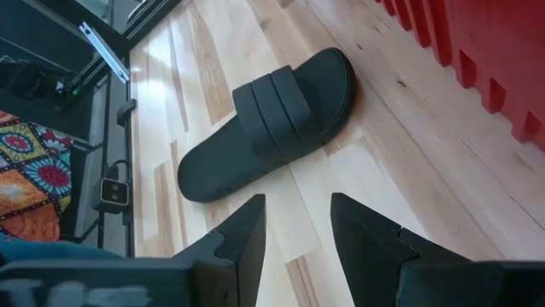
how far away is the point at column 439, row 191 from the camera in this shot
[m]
Approx. 0.227 m
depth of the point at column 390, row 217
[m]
Approx. 0.240 m
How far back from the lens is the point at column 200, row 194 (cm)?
Approx. 33.4 cm
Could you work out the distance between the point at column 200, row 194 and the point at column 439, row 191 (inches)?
Approx. 9.8 in
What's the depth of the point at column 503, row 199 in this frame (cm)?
Approx. 20.3 cm
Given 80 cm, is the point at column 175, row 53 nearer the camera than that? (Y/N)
Y
